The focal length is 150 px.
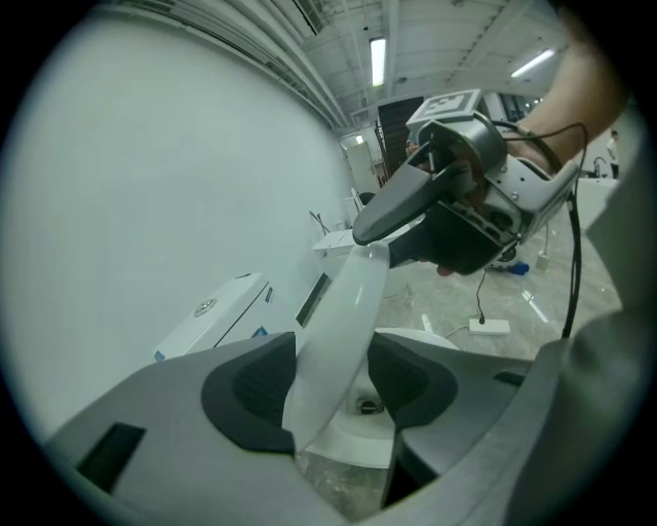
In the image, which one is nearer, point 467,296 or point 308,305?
point 467,296

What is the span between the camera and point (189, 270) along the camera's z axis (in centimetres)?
50.6

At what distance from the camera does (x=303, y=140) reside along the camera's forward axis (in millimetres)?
1721

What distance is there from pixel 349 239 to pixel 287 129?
1.485 meters

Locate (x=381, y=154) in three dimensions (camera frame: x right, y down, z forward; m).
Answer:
(1.569, -3.235, 4.050)

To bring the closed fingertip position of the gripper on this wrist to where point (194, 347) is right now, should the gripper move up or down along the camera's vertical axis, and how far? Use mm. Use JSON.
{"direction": "down", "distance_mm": 100}

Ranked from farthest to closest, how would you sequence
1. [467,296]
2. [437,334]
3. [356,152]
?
[356,152] → [467,296] → [437,334]

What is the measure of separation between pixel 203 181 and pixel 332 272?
0.953 m

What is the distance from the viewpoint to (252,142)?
90.9 cm

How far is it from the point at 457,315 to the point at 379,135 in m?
5.075

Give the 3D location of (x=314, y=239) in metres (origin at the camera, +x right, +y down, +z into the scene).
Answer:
(-0.153, -0.217, 1.574)

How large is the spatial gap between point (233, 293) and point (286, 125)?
75.59 inches

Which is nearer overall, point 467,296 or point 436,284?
point 467,296

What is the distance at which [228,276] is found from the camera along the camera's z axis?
676mm

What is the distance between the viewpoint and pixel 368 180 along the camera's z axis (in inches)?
175.13

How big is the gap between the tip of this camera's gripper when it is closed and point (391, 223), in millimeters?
90

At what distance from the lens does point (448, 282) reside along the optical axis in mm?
989

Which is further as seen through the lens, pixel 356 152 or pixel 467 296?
pixel 356 152

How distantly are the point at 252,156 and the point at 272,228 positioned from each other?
54.5 centimetres

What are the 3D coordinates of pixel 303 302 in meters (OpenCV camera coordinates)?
(-0.212, 0.335, 1.219)

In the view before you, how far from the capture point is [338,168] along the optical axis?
3.037m

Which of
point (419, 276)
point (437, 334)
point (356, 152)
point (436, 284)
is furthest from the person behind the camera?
point (356, 152)

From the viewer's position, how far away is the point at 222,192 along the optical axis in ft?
2.254

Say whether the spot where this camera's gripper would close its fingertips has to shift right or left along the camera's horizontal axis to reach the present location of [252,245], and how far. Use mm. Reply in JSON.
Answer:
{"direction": "left", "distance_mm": 457}

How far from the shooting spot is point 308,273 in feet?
4.455

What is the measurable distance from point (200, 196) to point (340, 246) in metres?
0.811

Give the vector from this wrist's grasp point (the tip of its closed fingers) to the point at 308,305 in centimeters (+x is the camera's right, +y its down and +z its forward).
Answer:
(-18.6, 32.3, 116.2)
